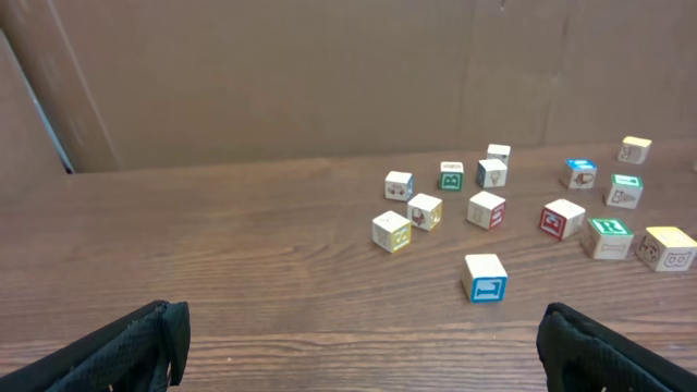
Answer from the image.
[request] Estimate how far from the lens the spot at (378, 186) is. No need to be exact.
[reply] Around 52 cm.
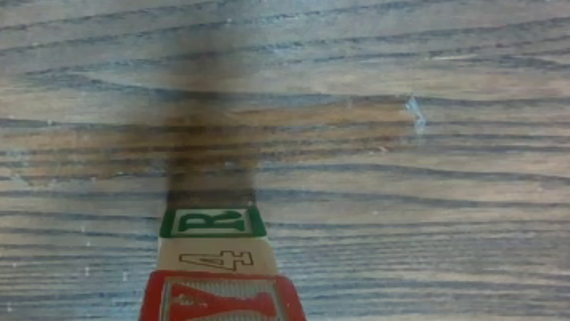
[request] Estimate how far from the lens the spot at (390, 95) is. No need to be exact.
[reply] Around 17 cm.
